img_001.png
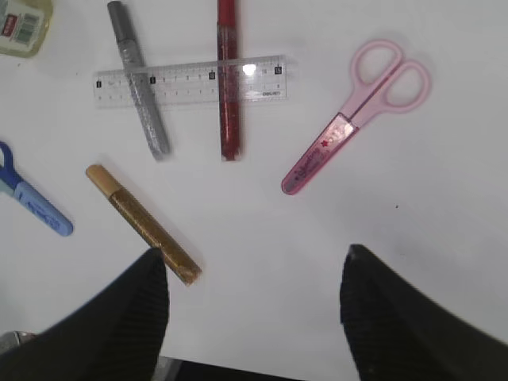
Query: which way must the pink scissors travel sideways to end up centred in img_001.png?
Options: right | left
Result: left
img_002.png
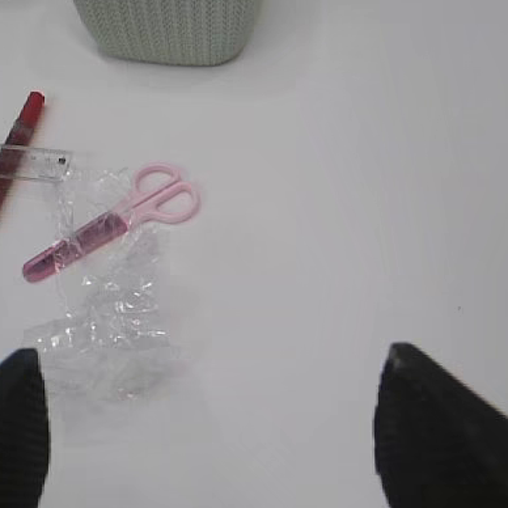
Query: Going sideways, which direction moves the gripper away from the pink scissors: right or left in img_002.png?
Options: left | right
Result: right
